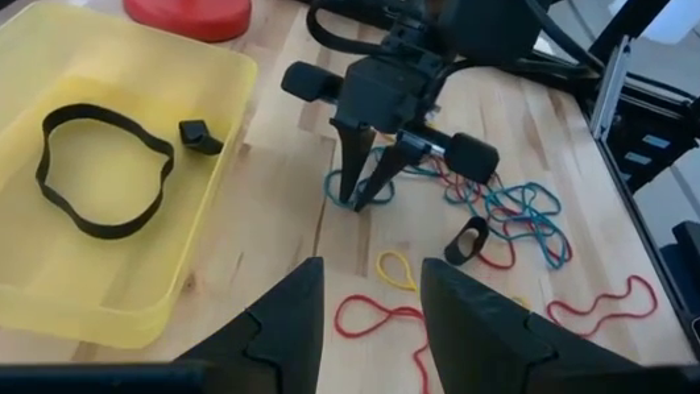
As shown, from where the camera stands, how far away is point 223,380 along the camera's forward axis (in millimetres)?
36

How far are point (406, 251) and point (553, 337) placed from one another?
30.9cm

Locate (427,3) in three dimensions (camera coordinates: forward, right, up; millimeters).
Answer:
(289, 52, 130)

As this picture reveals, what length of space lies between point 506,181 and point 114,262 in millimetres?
398

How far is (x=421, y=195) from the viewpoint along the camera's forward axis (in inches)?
16.81

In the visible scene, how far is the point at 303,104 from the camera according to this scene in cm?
46.4

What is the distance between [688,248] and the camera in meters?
1.186

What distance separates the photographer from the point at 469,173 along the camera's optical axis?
329 millimetres

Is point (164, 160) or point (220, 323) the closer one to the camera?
point (220, 323)

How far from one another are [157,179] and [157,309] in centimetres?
15.2

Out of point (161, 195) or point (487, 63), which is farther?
point (161, 195)

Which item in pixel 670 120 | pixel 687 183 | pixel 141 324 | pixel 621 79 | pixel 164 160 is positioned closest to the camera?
pixel 141 324

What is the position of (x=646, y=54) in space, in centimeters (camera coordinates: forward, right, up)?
(342.8, 233.9, 112.3)

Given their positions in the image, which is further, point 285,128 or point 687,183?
point 687,183

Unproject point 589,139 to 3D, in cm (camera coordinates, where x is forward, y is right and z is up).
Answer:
(61.2, 33.9, 8.2)

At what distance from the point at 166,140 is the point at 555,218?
1.323 feet

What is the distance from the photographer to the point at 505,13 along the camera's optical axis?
261 mm

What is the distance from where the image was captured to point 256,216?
1.144 feet

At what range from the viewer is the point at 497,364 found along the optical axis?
67 mm

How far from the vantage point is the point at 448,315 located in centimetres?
8.7

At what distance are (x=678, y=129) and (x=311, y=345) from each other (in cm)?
85.1

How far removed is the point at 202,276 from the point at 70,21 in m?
0.253

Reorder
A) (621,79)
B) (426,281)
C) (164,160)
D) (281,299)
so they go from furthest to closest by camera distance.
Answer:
(621,79) > (164,160) > (426,281) > (281,299)
